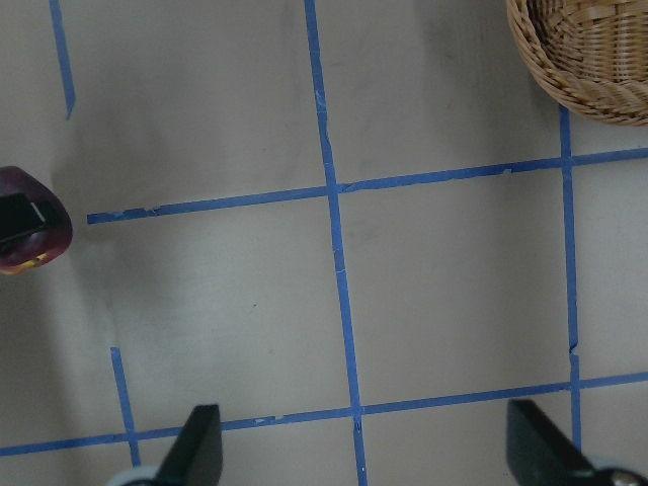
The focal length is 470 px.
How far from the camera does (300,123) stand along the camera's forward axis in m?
0.46

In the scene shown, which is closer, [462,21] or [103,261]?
[462,21]

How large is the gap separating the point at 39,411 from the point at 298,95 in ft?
1.40

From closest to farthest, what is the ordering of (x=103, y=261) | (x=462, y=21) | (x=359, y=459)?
(x=462, y=21)
(x=103, y=261)
(x=359, y=459)

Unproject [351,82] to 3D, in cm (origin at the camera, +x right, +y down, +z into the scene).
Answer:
(2.5, -15.6, 45.2)

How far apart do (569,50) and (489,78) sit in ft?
0.25

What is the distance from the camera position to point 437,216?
18.58 inches

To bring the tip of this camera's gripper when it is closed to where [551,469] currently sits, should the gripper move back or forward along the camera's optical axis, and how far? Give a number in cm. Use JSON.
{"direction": "back", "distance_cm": 4.4}

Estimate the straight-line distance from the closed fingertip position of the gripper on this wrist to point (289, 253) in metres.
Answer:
0.32

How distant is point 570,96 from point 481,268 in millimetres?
179

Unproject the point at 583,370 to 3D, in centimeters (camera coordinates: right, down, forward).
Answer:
(27.3, 13.3, 49.6)

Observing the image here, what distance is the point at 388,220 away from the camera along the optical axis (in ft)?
1.55

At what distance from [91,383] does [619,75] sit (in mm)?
609

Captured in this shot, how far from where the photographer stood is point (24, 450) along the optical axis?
50.2cm

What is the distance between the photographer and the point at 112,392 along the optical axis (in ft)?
1.62

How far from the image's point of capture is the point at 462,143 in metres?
0.46

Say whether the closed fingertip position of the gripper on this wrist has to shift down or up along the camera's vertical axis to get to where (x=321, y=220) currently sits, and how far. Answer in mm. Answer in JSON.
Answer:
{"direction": "up", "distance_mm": 82}

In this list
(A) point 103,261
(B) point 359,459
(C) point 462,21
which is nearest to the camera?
(C) point 462,21

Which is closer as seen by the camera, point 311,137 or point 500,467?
point 311,137

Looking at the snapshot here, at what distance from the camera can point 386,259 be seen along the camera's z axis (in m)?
0.48

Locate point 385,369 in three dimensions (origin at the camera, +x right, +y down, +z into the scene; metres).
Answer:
(0.063, 0.131, 0.495)

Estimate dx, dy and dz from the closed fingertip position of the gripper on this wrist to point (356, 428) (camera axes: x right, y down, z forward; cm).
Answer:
(2.2, 14.0, 34.4)

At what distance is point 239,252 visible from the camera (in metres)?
0.47

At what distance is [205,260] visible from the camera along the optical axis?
0.48 m

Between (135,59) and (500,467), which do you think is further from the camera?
(500,467)

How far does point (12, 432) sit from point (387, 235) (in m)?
0.45

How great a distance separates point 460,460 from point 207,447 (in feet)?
1.50
